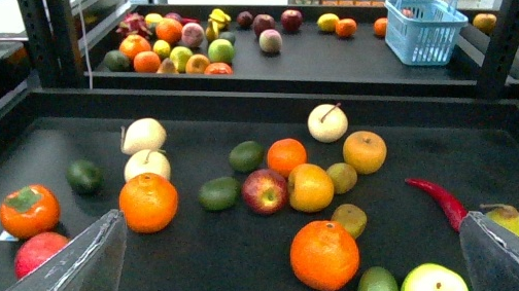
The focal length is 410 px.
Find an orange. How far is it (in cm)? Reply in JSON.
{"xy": [323, 255], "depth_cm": 56.0}
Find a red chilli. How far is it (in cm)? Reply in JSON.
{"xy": [437, 198], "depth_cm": 74.6}
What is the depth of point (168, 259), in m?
0.635
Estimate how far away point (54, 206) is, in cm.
68.1
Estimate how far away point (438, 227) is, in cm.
69.9
